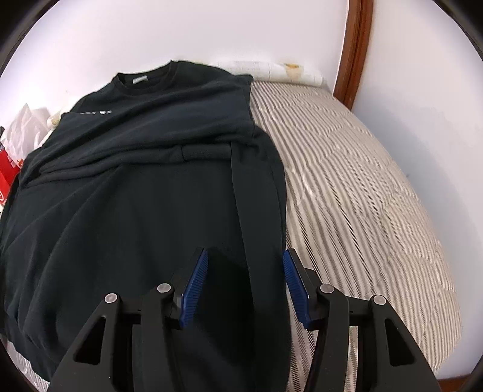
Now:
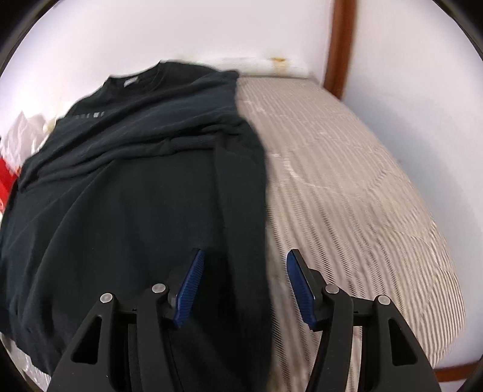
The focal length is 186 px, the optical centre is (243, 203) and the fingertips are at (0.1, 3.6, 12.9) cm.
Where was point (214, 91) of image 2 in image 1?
[227, 96]
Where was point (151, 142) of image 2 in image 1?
[162, 148]
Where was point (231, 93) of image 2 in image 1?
[244, 100]
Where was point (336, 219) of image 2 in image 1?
[350, 239]
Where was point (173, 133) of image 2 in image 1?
[185, 140]
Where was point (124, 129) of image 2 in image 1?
[133, 132]
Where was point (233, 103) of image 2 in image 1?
[247, 112]
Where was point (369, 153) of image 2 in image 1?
[381, 170]
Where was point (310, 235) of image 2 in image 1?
[324, 254]
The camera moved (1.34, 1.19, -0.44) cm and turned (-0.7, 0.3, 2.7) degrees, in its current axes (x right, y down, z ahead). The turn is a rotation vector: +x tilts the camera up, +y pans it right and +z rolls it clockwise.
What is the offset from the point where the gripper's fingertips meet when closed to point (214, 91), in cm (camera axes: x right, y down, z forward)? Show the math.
In image 1: (227, 96)
Lens distortion: too large to triangulate
Depth by eye ≈ 26.0 cm
Right of the camera ≈ -4.8 cm
Down from the camera ≈ -18.3 cm
Offset = (right, down, depth) - fingertips = (-4.8, -18.3, 26.0) - (0.1, 3.6, 12.9) = (-4.9, -21.9, 13.1) cm
Between the fingers? no
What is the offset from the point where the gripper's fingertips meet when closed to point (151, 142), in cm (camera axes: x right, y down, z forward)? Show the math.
In image 1: (162, 148)
Lens distortion: too large to triangulate
Depth by eye ≈ 19.0 cm
Right of the camera ≈ -10.8 cm
Down from the camera ≈ -7.2 cm
Offset = (right, down, depth) - fingertips = (-10.8, -7.2, 19.0) - (0.1, 3.6, 12.9) = (-10.9, -10.8, 6.1) cm
Between the fingers? no
